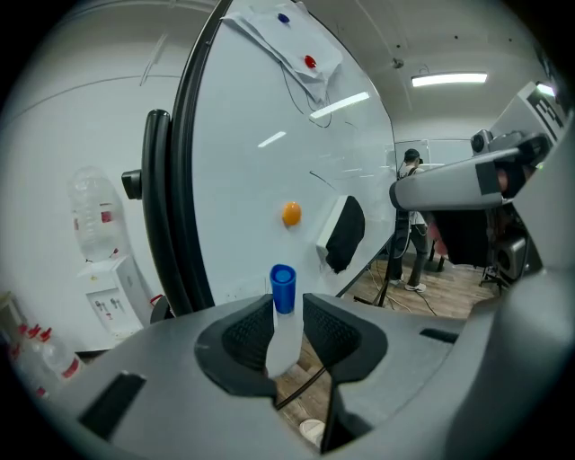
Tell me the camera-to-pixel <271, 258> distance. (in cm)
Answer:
about 16.5 cm
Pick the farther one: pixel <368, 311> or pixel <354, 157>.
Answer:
pixel <354, 157>
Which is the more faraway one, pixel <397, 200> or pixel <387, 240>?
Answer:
pixel <387, 240>
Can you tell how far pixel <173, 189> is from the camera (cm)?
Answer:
about 8.7 cm
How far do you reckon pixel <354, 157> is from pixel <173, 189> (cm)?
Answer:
about 35.3 cm
